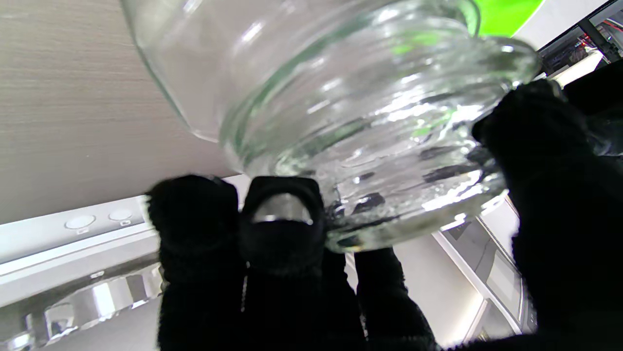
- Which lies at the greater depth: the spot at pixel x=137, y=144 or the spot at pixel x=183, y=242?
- The spot at pixel x=137, y=144.
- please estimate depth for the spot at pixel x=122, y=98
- 22.1 centimetres.
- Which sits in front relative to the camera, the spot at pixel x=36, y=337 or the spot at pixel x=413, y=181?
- The spot at pixel x=413, y=181.
